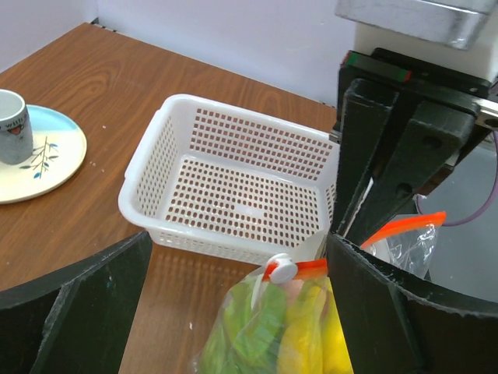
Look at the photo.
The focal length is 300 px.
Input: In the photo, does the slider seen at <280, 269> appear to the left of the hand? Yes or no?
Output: No
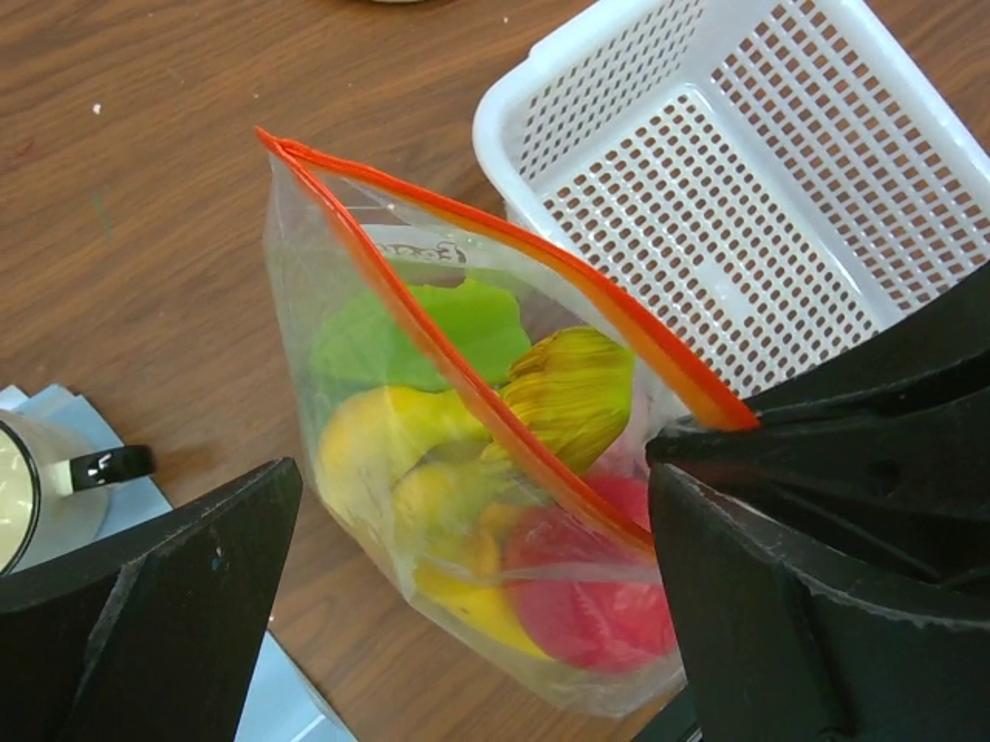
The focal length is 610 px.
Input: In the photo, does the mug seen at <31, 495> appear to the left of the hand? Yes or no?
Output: Yes
